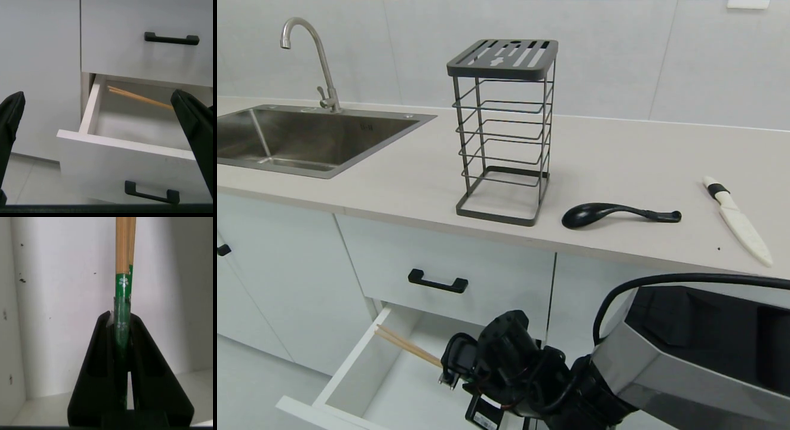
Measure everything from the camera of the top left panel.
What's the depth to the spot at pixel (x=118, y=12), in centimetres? About 38.5 cm.
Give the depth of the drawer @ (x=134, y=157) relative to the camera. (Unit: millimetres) The depth is 336 mm.
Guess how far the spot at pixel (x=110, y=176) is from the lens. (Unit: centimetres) It's roughly 38.6 cm from the lens.
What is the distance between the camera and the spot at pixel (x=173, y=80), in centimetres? That's 47.0 cm.
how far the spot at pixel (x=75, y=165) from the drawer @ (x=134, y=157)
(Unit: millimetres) Just about 123 mm.
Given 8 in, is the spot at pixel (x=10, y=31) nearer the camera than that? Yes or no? no
